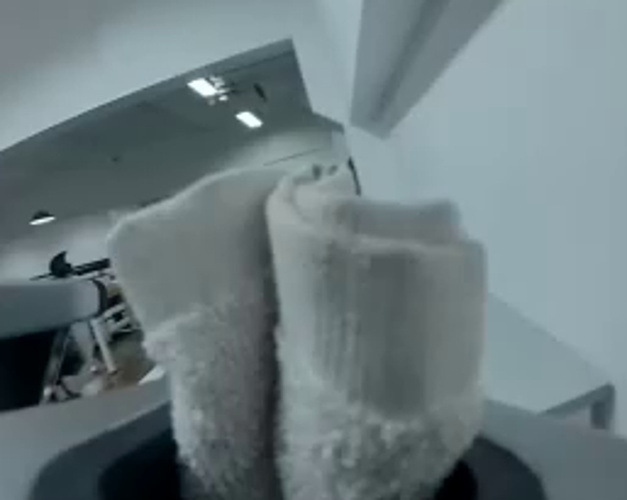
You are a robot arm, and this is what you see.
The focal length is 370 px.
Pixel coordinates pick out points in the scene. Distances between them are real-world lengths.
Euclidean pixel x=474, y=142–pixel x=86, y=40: 111.8 inches
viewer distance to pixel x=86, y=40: 87.0 inches
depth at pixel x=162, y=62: 85.3 inches
